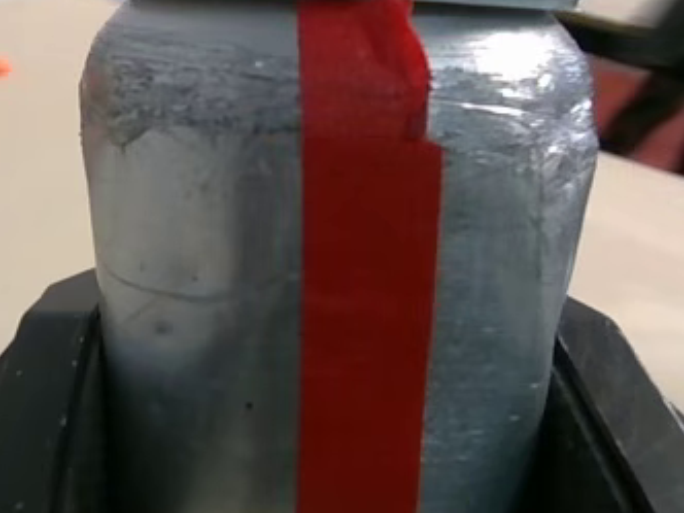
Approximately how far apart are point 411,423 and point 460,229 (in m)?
0.02

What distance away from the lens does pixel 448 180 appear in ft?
0.20

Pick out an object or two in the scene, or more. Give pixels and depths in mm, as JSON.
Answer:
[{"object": "jar", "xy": [324, 320], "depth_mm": 61}]

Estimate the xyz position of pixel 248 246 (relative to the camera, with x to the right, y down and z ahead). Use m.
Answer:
(-0.007, -0.001, 0.061)

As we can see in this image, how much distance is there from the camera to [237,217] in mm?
60

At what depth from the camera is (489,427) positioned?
0.07 meters

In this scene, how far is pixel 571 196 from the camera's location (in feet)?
0.22

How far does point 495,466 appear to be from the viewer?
2.74 inches

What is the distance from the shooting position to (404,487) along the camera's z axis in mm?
66

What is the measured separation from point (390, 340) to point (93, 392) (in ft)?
0.09

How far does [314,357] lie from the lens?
0.204ft

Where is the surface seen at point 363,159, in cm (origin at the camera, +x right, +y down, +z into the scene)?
(0.1, -0.7, 5.9)

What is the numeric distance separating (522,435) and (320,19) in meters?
0.04

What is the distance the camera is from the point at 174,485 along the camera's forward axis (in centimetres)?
6.9

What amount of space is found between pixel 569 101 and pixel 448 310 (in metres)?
0.02
